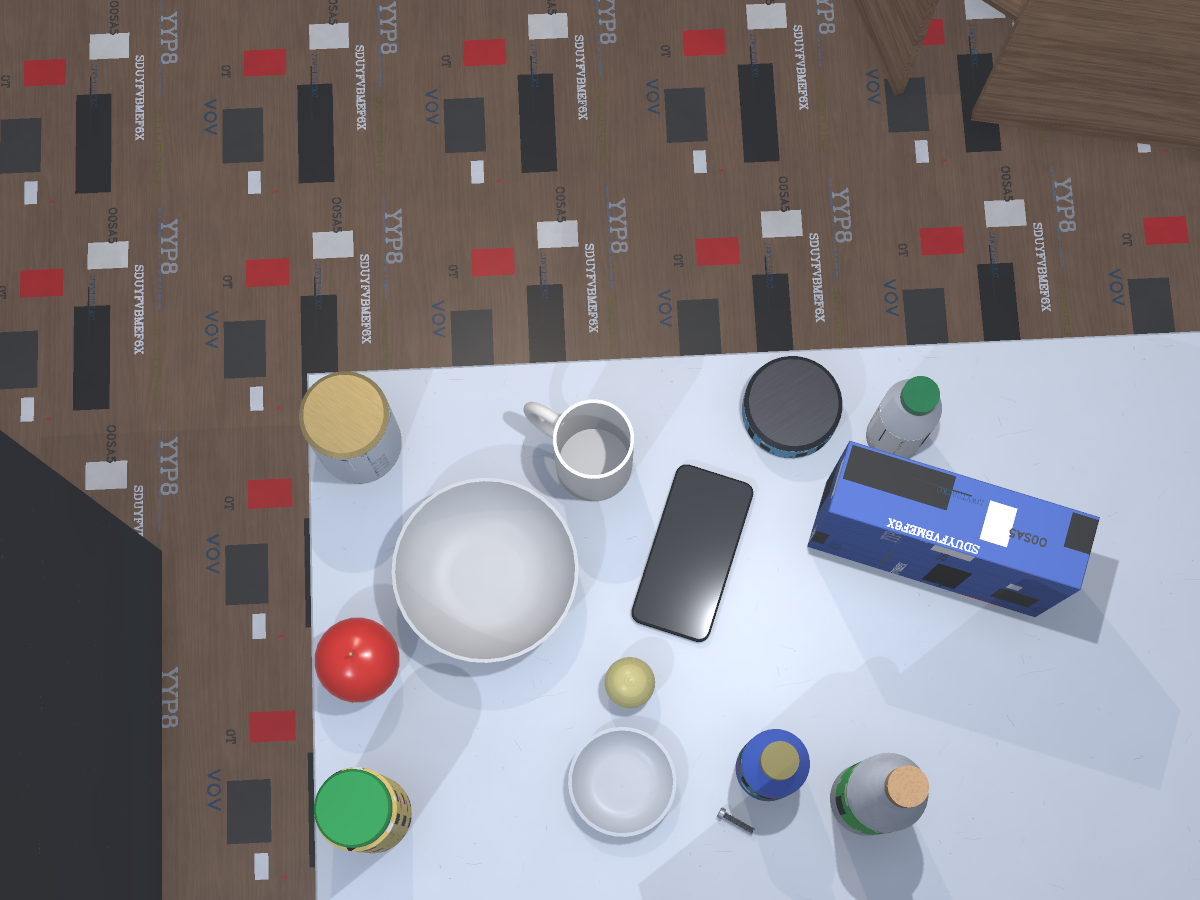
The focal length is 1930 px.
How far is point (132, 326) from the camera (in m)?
2.650
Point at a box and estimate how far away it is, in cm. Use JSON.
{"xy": [952, 531], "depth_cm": 150.1}
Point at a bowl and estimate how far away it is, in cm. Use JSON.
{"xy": [622, 781], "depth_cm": 161.6}
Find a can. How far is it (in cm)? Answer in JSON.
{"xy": [792, 407], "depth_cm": 165.4}
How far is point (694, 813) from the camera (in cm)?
161.4
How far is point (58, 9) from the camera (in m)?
2.752
